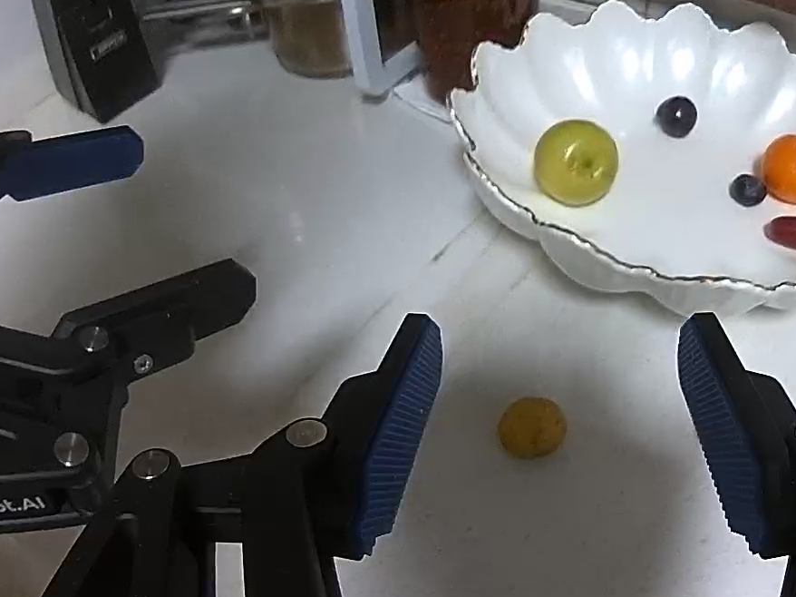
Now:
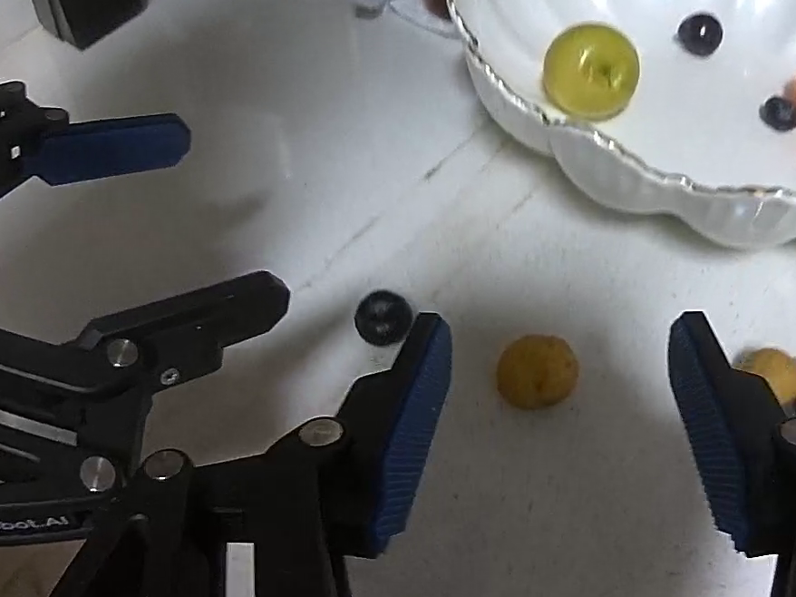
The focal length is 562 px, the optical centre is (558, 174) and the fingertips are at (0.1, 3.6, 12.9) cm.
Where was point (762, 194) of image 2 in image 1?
[711, 281]
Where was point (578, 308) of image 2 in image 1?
[566, 374]
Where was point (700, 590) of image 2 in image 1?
out of view
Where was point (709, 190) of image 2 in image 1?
[669, 278]
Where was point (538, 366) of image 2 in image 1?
[533, 423]
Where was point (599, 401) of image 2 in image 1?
[585, 451]
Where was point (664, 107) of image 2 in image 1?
[642, 190]
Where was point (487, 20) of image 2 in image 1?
[482, 116]
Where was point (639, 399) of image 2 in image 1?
[619, 450]
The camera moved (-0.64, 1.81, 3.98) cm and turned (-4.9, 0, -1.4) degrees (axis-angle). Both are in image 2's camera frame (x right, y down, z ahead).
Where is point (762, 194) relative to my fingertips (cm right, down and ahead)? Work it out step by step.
Match in image 1: (711, 281)
Lens distortion: small
Without the rotation = (711, 281) rotated by (4.9, 0, 1.4) degrees = (707, 236)
Parallax in x = 707 - 762 = -55 px
Pixels from centre = 707 - 558 = 149 px
Depth = (focal length * move right - pixels from centre * move ahead) / parallax = (562 * (-0.64) - 149 * 3.98) / (-55) = (-359.68 - 593.02) / (-55) = -952.7 / (-55) = 17.3 cm
Right of the camera ≈ 6.6 cm
Down from the camera ≈ 0.6 cm
From the fingertips = (right, down, depth) - fingertips = (6.6, 0.6, 17.3) - (0.1, 3.6, 12.9) = (6.5, -3.0, 4.4) cm
Between the fingers? no
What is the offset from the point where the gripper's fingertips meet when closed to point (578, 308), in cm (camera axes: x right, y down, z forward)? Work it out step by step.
Match in image 1: (566, 374)
Lens distortion: too large to triangulate
Depth by eye ≈ 21.7 cm
Right of the camera = (x - centre x) * depth / focal length = (578 - 558) * 21.7 / 562 = 0.8 cm
Down from the camera = (y - centre y) * depth / focal length = (308 - 174) * 21.7 / 562 = 5.2 cm
From the fingertips = (right, down, depth) - fingertips = (0.8, 5.2, 21.7) - (0.1, 3.6, 12.9) = (0.7, 1.6, 8.8) cm
Between the fingers? no
